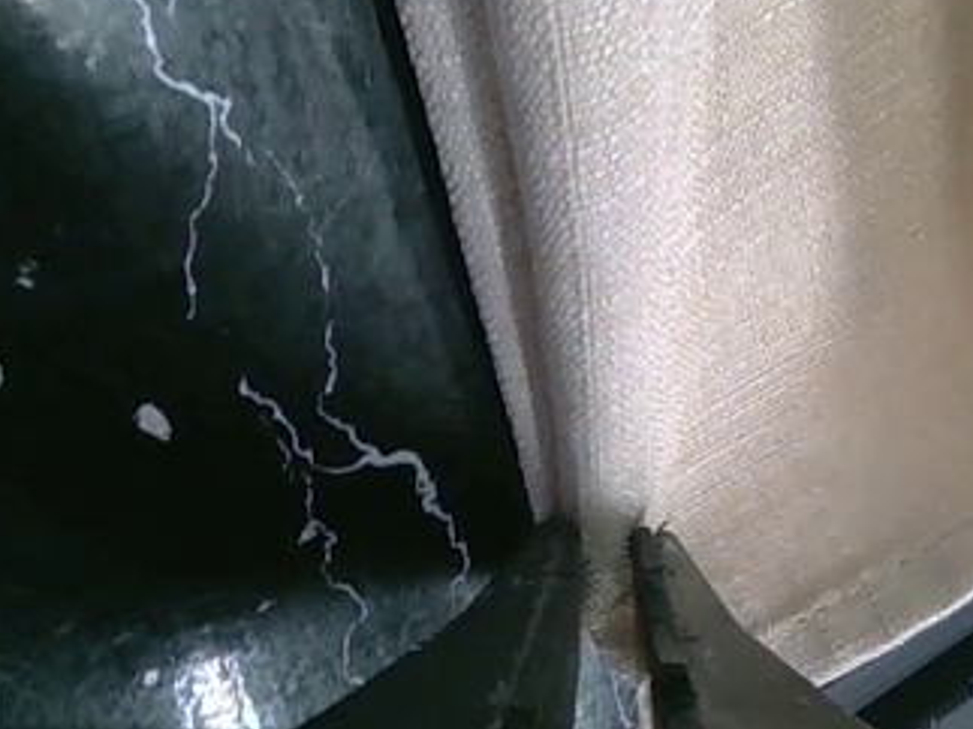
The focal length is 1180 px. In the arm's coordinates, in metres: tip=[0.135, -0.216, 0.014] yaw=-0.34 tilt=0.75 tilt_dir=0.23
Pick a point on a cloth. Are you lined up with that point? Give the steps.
Cloth: pixel (860, 106)
Going straight down, the gripper lands at: (599, 551)
Offset right in the image: about 0.046 m
Offset up in the image: about 0.049 m
Image right, in the arm's axes = (cos(yaw), sin(yaw)) = (cos(-0.34), sin(-0.34)) = (0.943, -0.333)
Image up, in the arm's axes = (-sin(yaw), cos(yaw)) = (0.333, 0.943)
Move = offset right * image right + offset up * image up = 0.046 * (0.943, -0.333) + 0.049 * (0.333, 0.943) = (0.060, 0.031) m
Target = tip + move = (0.135, -0.216) + (0.060, 0.031) = (0.195, -0.185) m
Distance to move = sqrt(0.060^2 + 0.031^2) = 0.068 m
Lined up (within 0.02 m)? 0.068 >= 0.02, so no
